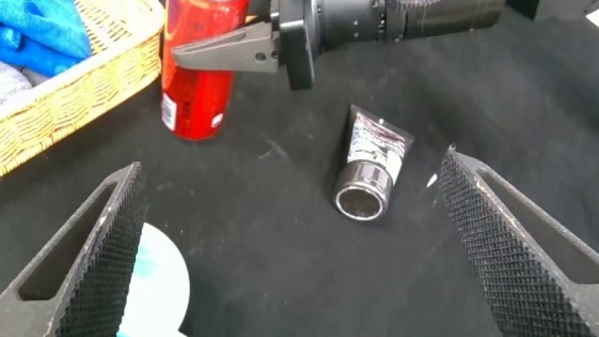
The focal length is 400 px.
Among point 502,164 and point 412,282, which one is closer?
point 412,282

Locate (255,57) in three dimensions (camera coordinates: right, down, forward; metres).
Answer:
(-0.029, -0.072, 0.261)

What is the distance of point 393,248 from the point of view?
37.5cm

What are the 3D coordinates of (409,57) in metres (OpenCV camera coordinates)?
(0.135, -0.137, 0.513)

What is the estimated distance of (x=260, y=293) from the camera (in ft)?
1.028

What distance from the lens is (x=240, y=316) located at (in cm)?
30.0

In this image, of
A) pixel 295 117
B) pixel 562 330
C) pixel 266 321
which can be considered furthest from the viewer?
pixel 295 117

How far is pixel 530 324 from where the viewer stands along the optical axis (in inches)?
3.46

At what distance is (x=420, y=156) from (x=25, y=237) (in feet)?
1.237

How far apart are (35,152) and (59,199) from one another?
1.77 inches

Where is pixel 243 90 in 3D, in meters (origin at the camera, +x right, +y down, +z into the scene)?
(-0.058, -0.079, 0.406)

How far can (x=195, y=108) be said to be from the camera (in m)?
0.319

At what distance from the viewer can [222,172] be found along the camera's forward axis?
1.161 ft

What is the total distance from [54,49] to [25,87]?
4.5cm

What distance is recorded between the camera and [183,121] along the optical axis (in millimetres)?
332

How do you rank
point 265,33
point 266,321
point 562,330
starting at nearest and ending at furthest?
point 562,330, point 265,33, point 266,321

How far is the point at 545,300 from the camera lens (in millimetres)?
84

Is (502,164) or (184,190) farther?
(502,164)

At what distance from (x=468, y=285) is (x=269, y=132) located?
0.237 m

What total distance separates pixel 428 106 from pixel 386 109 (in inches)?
2.28

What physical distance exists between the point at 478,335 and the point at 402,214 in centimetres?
12.4

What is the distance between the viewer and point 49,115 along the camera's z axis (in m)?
0.285

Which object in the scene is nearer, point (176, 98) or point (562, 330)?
point (562, 330)
